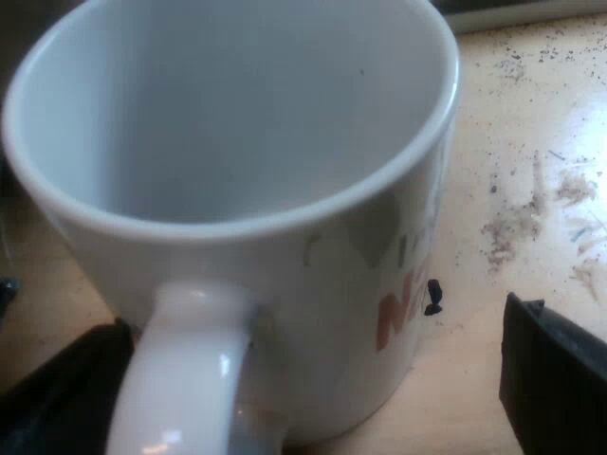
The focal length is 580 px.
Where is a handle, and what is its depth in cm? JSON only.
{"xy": [174, 409], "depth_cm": 7.3}
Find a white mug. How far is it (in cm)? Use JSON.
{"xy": [232, 158], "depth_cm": 15.8}
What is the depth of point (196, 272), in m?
0.08
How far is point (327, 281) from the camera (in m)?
0.09
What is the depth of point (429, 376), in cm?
16.0
